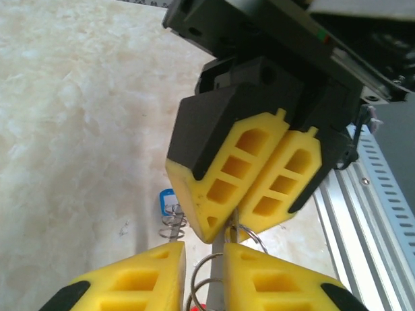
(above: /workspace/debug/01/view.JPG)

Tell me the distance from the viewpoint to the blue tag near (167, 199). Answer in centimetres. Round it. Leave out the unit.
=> 28
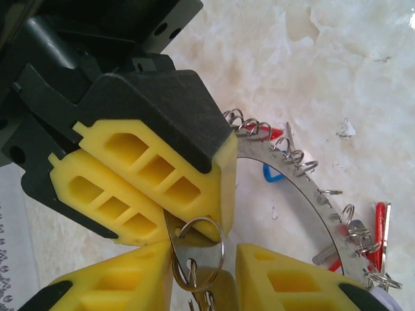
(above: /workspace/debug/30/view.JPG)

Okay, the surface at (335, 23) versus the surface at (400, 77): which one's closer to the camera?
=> surface at (400, 77)
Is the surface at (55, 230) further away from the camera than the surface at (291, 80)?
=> yes
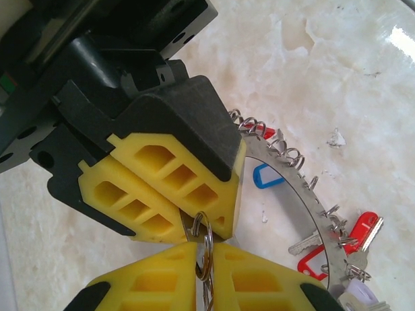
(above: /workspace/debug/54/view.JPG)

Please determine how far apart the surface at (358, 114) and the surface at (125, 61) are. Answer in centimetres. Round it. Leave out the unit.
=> 21
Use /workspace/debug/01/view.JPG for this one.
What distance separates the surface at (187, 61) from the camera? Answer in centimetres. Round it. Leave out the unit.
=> 43
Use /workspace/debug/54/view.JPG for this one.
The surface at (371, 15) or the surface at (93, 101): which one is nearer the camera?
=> surface at (93, 101)
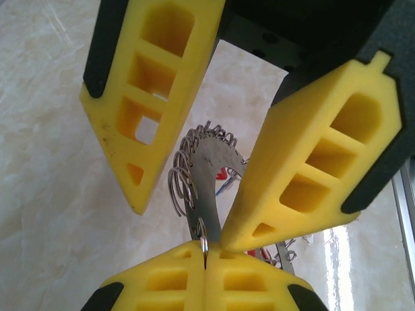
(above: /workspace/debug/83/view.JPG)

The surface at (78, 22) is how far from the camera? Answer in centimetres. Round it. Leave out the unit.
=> 50
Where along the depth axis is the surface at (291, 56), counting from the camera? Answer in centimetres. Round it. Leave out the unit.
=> 11
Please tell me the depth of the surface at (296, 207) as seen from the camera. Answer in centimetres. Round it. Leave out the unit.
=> 8
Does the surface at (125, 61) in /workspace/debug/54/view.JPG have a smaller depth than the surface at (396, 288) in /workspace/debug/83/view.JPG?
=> yes
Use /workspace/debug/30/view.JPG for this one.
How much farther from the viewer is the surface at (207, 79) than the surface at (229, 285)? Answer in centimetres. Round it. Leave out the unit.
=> 22
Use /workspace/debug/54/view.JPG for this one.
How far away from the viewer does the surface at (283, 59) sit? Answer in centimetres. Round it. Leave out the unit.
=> 26
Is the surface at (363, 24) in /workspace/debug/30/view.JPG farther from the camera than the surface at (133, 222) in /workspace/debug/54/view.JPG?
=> yes
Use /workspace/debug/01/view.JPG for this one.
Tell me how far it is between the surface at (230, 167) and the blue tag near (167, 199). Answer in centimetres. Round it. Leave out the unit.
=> 19
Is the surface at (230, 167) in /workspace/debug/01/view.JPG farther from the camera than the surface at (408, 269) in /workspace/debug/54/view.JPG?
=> no
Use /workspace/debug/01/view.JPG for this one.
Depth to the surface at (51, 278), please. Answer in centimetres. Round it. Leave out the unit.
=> 22
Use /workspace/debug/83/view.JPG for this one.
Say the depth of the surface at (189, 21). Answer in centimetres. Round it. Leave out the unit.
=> 6
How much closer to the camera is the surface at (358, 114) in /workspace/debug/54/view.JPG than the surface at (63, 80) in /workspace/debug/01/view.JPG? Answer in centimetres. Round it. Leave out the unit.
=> 13
